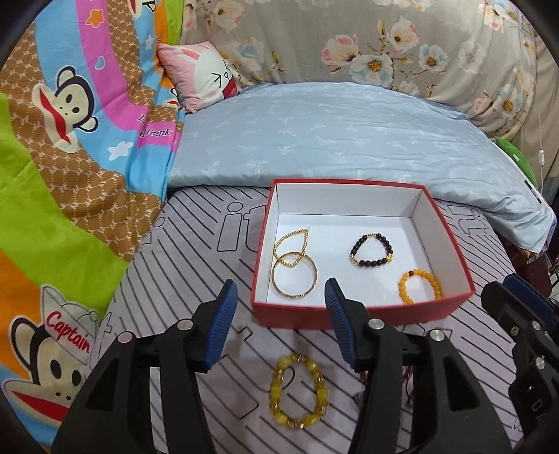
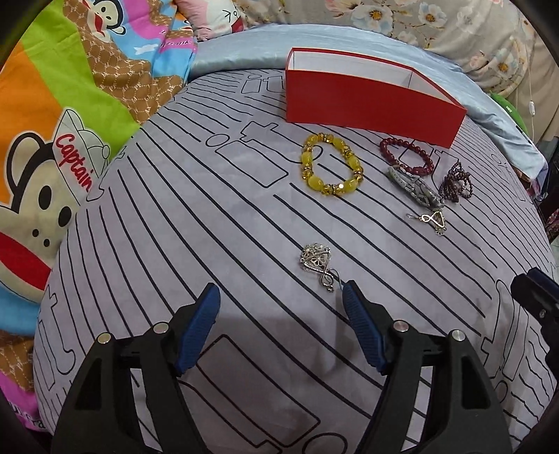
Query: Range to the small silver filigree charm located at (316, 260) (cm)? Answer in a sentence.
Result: The camera sees the small silver filigree charm located at (316, 260) at a depth of 13.5cm.
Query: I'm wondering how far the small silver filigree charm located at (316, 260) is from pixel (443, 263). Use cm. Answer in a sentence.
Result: Measured in 3D, the distance from pixel (443, 263) to the small silver filigree charm located at (316, 260) is 10.3cm.
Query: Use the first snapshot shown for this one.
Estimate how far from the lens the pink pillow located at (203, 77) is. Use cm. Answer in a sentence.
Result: Along the camera's viewing axis, the pink pillow located at (203, 77) is 65.6cm out.
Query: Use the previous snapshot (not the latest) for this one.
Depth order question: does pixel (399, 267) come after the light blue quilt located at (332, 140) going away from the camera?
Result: no
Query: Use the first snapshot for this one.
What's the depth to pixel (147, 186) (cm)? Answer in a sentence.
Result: Pixel (147, 186) is at a depth of 36.0cm.
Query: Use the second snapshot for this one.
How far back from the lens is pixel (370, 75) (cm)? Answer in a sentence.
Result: Pixel (370, 75) appears at a camera distance of 28.9cm.
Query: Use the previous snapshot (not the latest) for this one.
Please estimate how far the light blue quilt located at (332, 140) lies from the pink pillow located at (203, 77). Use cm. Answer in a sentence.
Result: In the real scene, the light blue quilt located at (332, 140) and the pink pillow located at (203, 77) are separated by 61.4cm, point to point.
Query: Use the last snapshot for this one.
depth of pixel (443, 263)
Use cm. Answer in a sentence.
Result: In camera coordinates, pixel (443, 263) has a depth of 12.9cm.
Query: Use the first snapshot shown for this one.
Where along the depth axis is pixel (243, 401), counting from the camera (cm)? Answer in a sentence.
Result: From the lens, pixel (243, 401) is about 15.4cm away.
